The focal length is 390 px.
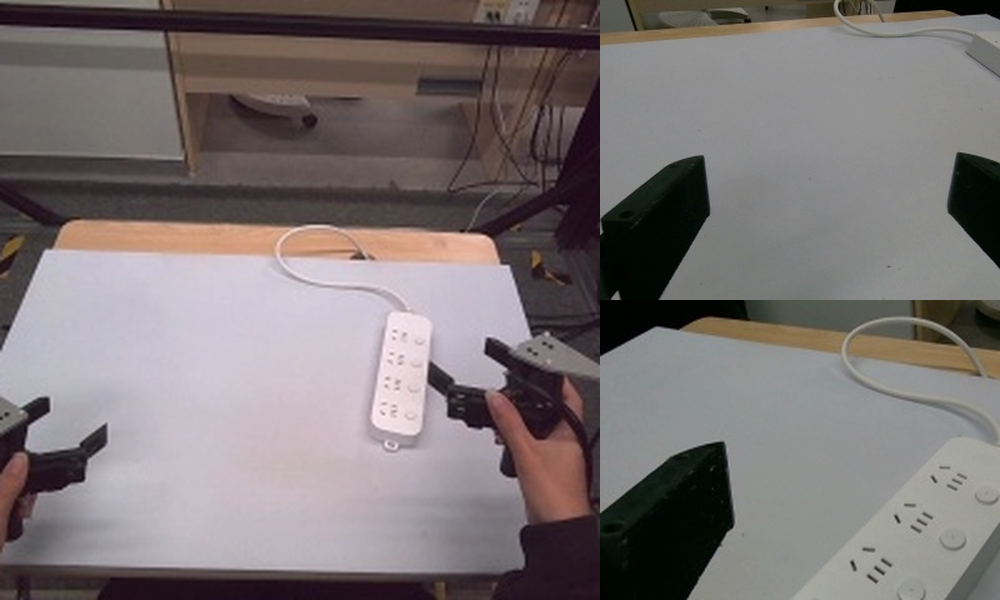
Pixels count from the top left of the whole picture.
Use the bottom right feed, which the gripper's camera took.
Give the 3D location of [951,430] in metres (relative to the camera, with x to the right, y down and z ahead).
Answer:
(0.138, -0.018, 0.337)

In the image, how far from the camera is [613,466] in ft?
1.36

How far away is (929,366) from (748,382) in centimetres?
22.2

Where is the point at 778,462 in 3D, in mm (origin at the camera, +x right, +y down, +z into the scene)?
(-18, 11, 359)

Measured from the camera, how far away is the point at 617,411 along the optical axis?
498 millimetres

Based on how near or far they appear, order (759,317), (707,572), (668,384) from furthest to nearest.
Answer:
(759,317), (668,384), (707,572)

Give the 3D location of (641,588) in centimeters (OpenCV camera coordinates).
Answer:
(-2.6, 2.3, 7.0)

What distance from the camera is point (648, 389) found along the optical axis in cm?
52.1

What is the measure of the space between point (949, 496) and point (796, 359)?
12.41 inches

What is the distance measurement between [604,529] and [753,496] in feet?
0.88

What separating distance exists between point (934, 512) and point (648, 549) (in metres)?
0.20

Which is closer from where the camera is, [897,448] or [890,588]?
[890,588]

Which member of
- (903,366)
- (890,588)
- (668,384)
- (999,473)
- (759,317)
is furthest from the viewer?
(759,317)

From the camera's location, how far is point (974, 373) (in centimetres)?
42.4

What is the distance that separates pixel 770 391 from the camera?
45.8cm

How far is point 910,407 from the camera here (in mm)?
375

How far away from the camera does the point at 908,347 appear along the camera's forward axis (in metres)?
0.50

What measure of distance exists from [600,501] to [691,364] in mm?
238

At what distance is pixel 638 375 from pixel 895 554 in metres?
0.46

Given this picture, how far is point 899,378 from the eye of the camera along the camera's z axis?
41.4 cm

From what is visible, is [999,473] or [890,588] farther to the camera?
[999,473]

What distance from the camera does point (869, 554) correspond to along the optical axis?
0.23 m

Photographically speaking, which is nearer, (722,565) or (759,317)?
(722,565)
